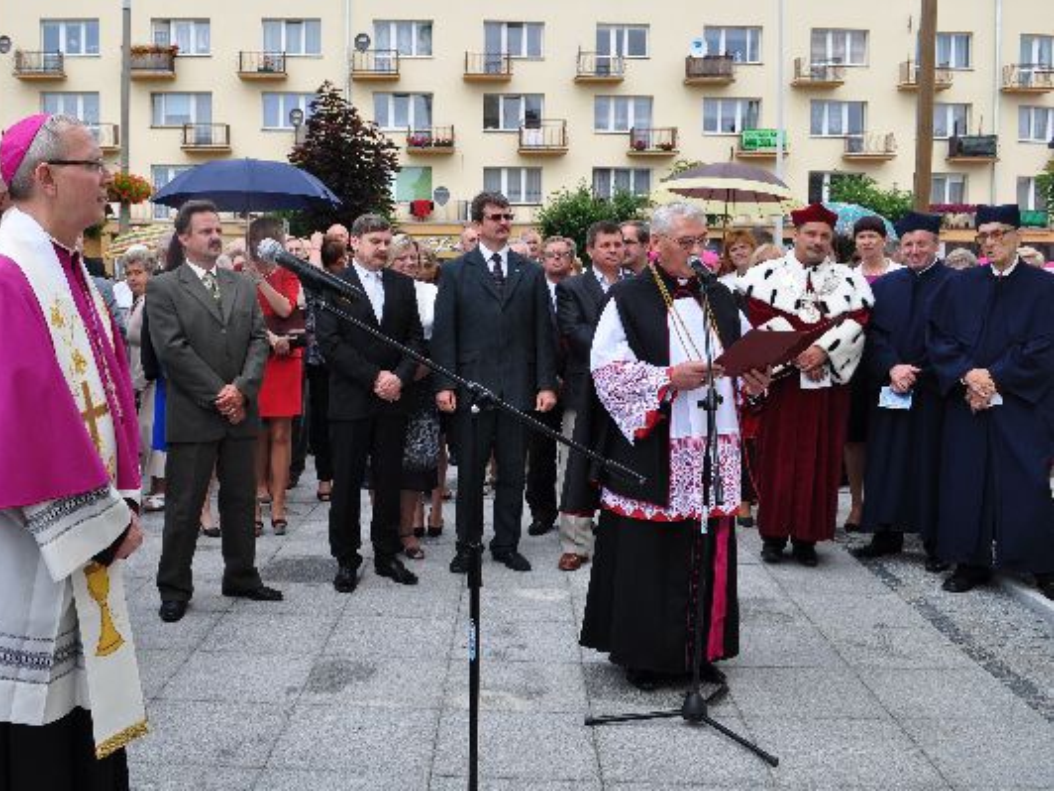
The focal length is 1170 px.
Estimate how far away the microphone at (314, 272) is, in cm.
403.5
